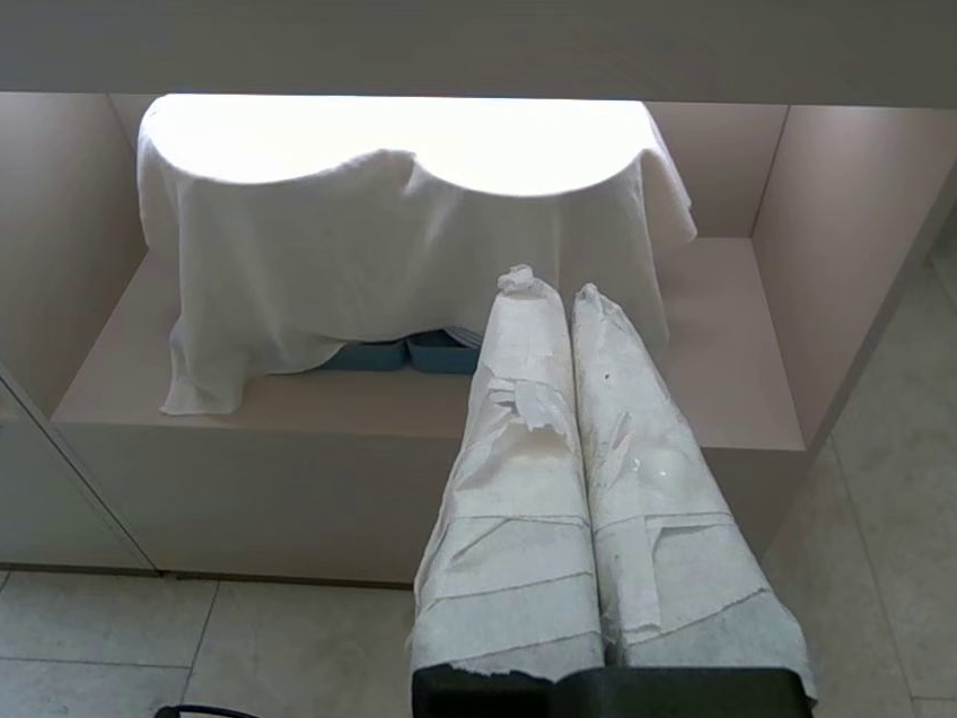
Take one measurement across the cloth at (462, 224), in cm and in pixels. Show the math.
True size ≈ 51.4 cm
Endpoints: (177, 256), (688, 199)
Size in the image = √((688 - 177)² + (256 - 199)²) = 514 px
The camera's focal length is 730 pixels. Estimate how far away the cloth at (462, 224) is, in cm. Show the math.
Depth = focal length · true size / size in the image = 730 · 51.4 / 514 = 73.0 cm
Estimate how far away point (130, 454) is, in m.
0.836
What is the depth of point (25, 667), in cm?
101.8
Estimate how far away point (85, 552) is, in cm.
103.9
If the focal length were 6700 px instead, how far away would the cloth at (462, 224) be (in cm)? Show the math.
Depth = focal length · true size / size in the image = 6700 · 51.4 / 514 = 670.0 cm
